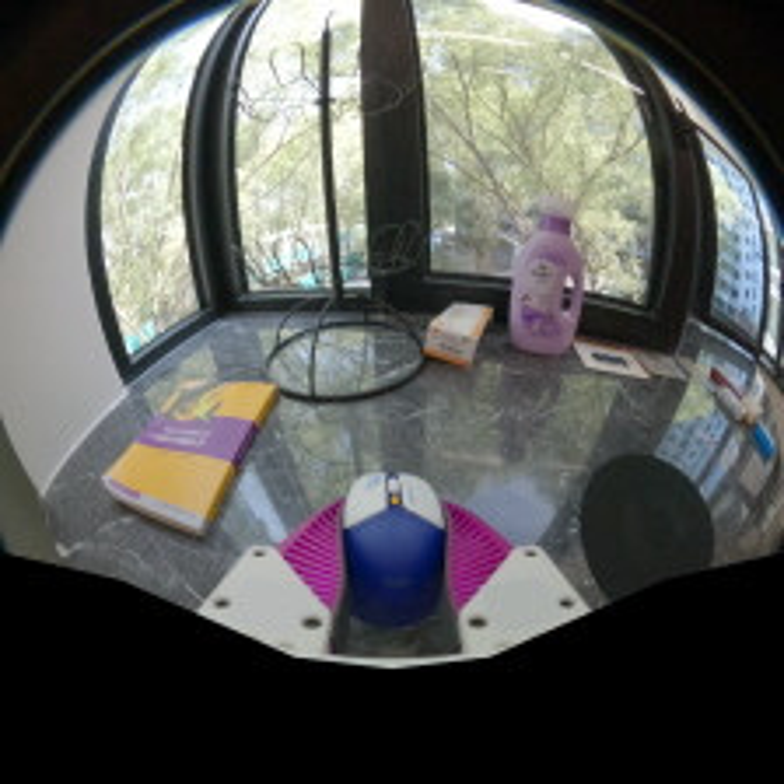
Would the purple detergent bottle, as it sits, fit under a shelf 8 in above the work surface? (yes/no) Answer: no
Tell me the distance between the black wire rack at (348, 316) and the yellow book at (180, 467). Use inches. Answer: 18.2
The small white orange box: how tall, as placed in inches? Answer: 2.2
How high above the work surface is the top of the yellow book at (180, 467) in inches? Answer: 0.9
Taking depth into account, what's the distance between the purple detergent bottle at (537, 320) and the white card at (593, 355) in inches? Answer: 5.9
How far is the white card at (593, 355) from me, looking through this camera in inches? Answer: 18.9
